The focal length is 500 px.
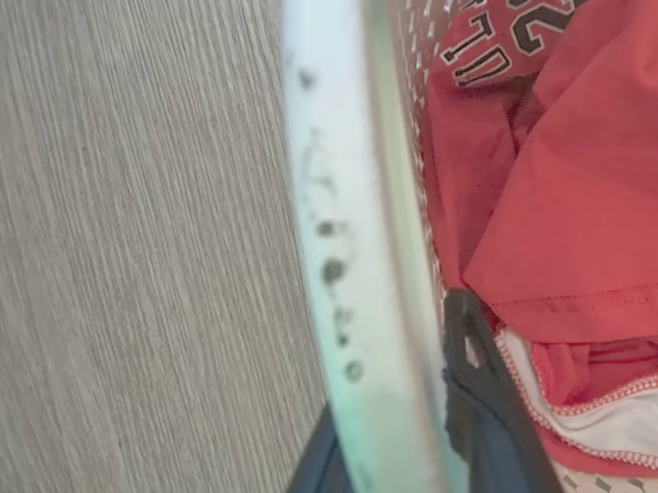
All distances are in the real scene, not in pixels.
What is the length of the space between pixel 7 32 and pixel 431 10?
0.738ft

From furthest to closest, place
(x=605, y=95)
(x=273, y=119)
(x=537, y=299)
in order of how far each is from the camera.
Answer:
(x=273, y=119)
(x=537, y=299)
(x=605, y=95)

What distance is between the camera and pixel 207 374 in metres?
0.258

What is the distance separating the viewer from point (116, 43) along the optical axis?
260 millimetres

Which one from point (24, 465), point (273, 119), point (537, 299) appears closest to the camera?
point (537, 299)

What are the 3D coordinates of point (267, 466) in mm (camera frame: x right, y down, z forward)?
(-29, 108, 256)

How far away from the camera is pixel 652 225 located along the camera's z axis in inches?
5.10

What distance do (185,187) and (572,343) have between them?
189 mm

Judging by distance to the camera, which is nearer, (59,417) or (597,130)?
(597,130)

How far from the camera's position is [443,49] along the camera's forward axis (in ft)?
0.529

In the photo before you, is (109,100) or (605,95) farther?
(109,100)

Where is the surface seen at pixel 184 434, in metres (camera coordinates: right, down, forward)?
(-0.069, 0.092, 0.262)

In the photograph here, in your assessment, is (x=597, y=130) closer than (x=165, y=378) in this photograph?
Yes

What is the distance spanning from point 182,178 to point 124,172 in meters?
0.027

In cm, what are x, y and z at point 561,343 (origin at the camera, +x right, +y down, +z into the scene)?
(7.5, 3.2, 15.1)

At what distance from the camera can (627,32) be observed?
0.107 metres

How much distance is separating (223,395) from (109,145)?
0.132m

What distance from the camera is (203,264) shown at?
10.07 inches

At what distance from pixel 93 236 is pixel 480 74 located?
0.197m

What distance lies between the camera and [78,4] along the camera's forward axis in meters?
0.263

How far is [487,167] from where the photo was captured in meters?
0.167

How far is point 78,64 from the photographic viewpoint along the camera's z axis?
0.861 feet

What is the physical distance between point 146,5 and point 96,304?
146mm
